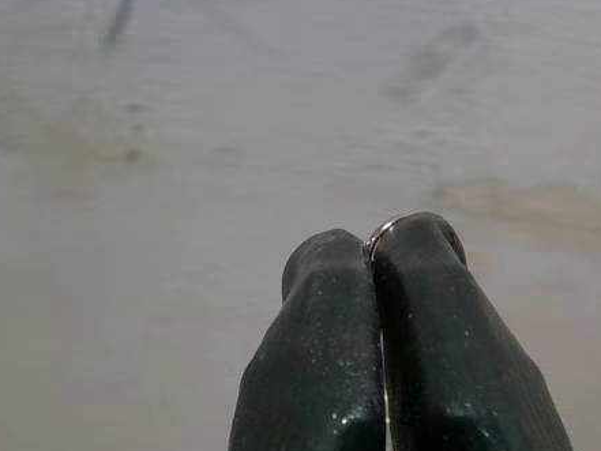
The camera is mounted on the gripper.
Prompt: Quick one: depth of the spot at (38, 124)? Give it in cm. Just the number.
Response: 32

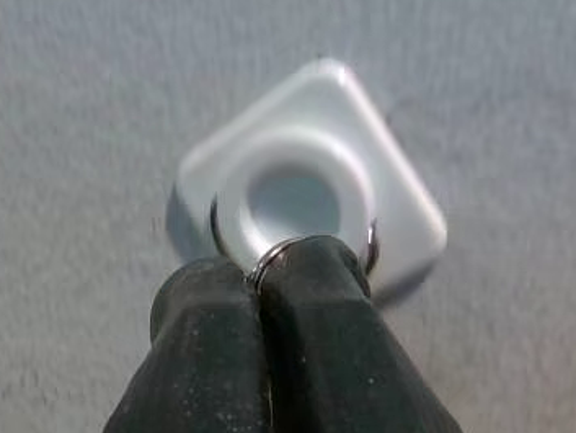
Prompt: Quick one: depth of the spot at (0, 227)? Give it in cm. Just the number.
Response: 14

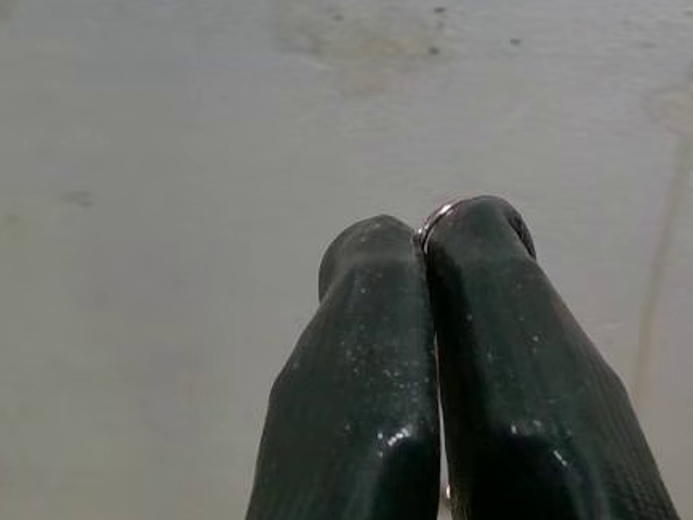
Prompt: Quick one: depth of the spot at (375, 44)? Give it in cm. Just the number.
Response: 44

